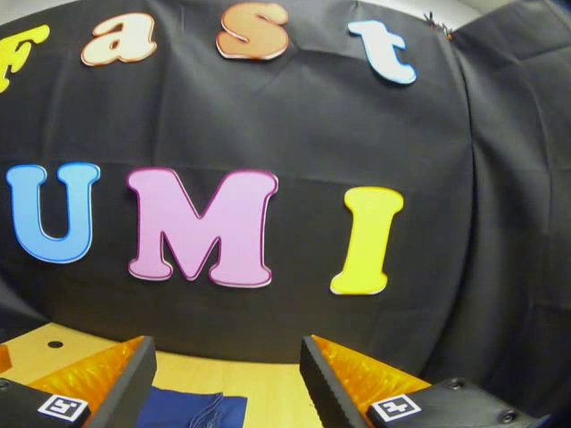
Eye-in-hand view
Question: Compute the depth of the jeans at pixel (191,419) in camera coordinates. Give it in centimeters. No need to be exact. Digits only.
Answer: 44

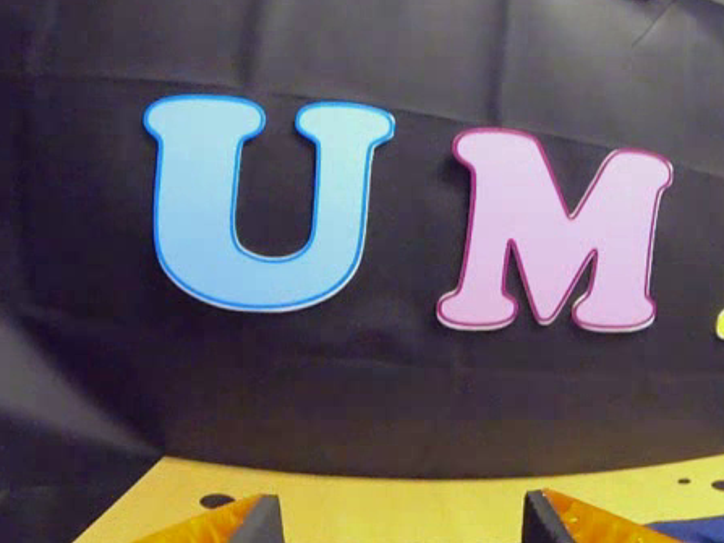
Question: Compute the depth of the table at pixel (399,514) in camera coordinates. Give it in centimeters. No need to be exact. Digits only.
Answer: 68

